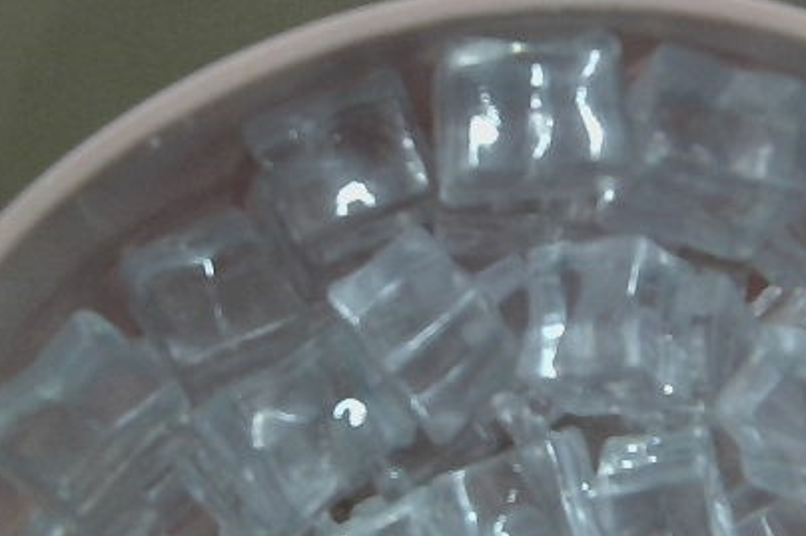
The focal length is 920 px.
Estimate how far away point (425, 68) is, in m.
0.117
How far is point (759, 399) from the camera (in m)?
0.149
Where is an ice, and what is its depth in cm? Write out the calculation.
Position in the image: (346, 182)
Endpoints: (253, 207), (419, 146)
Size in the image = √((419 − 253)² + (207 − 146)²) = 177 px
True size ≈ 2.6 cm
Distance from the camera = focal length × true size / size in the image = 920 × 2.6 / 177 = 13.5 cm
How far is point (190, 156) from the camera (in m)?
0.118
